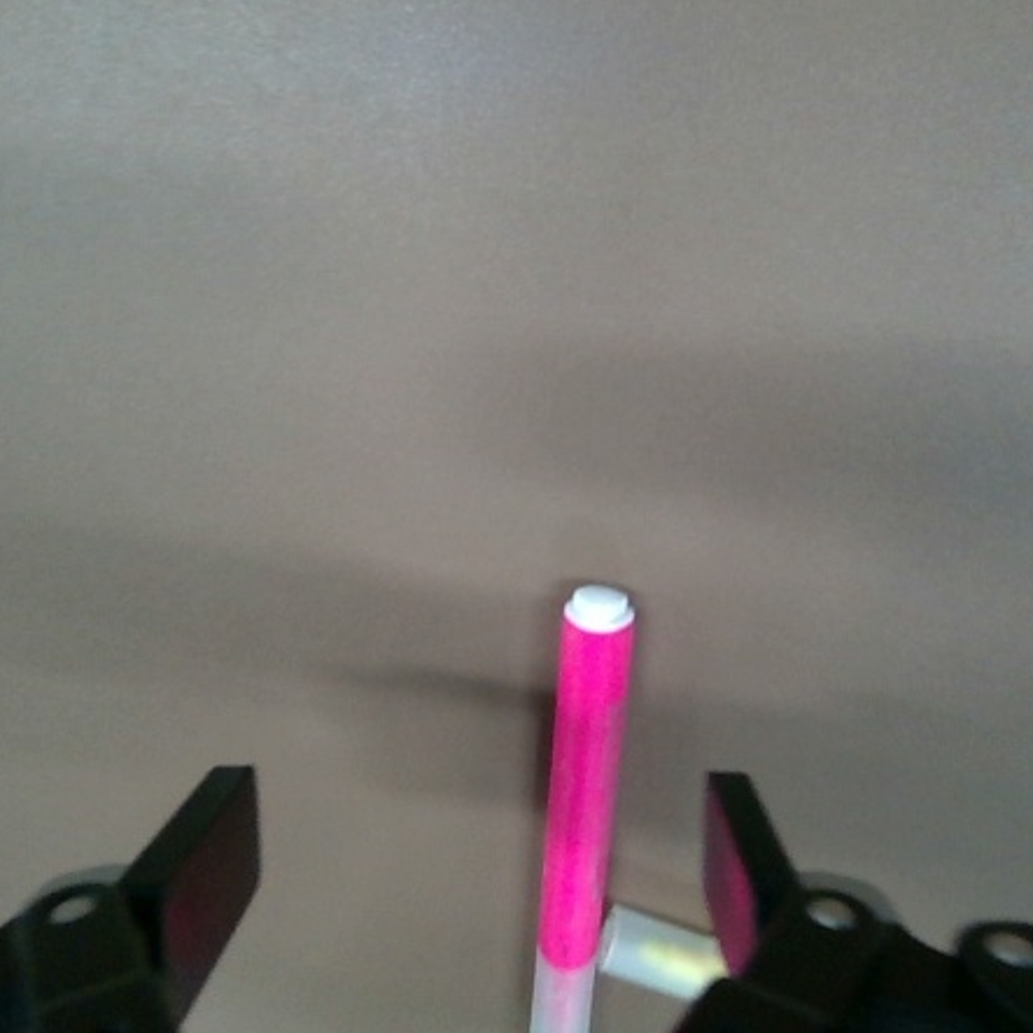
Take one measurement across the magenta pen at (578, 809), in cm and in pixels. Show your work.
Physical span ≈ 1.6 cm
Opposite edges: (545, 807), (615, 813)
Span in the image = √((615 - 545)² + (813 - 807)²) = 70 px
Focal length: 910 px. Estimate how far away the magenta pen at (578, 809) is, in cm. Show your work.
Distance = focal length × physical span / span in the image = 910 × 1.6 / 70 = 20.8 cm
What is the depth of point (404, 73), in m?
0.178
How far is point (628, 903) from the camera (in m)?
0.225
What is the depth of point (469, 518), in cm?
20.1
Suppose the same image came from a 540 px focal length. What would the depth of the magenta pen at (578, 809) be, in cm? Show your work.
Distance = focal length × physical span / span in the image = 540 × 1.6 / 70 = 12.3 cm
